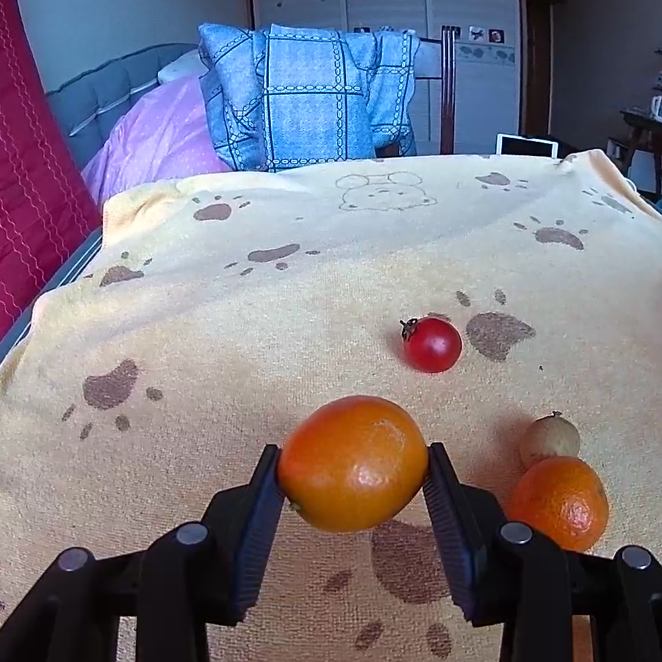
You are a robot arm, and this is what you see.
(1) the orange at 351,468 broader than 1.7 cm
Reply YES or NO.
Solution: YES
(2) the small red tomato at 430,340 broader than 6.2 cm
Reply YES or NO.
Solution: NO
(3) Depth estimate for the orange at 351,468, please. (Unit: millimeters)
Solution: 97 mm
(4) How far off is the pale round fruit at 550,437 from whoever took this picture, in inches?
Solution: 6.1 in
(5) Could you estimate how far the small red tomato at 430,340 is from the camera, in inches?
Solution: 8.2 in
